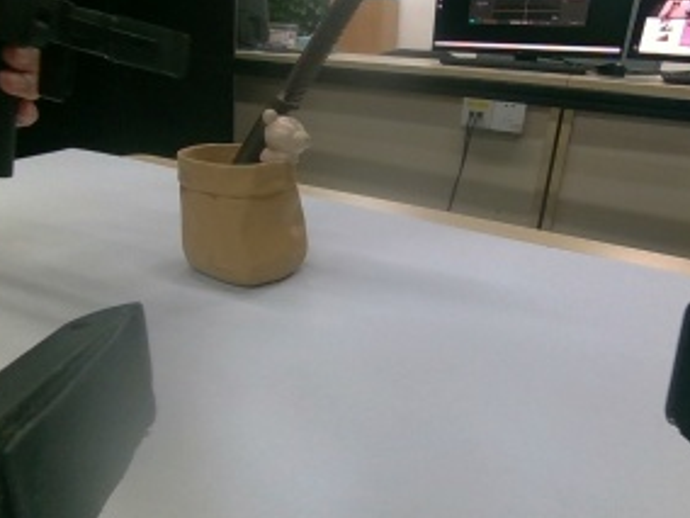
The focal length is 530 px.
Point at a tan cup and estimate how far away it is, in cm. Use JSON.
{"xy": [246, 239], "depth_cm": 32.5}
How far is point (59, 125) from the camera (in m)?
1.07
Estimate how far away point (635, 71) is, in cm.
149.8
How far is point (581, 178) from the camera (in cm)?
142.0
